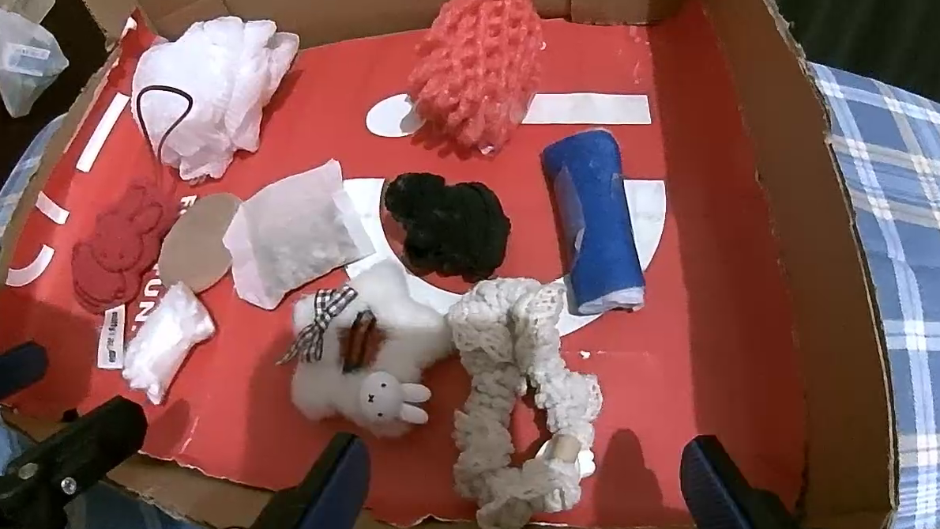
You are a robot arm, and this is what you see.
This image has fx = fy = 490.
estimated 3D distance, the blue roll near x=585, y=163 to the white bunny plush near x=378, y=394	11.2 cm
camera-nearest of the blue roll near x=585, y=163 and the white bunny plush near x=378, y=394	the white bunny plush
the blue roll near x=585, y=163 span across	2.4 cm
